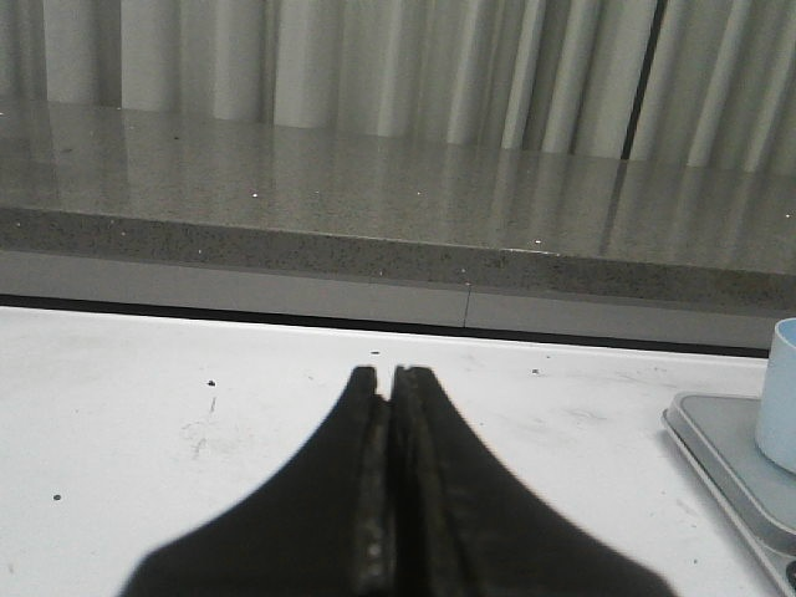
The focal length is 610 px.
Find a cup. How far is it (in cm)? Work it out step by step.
Pixel: (775, 434)
Edge pixels: (775, 326), (775, 462)
Apparent span = 462 − 326 = 136 px
True span ≈ 8.6 cm
Depth = focal length × true span / apparent span = 610 × 8.6 / 136 = 38.6 cm
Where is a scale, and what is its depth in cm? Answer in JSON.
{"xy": [712, 428], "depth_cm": 42.8}
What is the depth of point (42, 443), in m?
0.397
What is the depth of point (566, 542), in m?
0.065
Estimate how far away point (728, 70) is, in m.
1.142
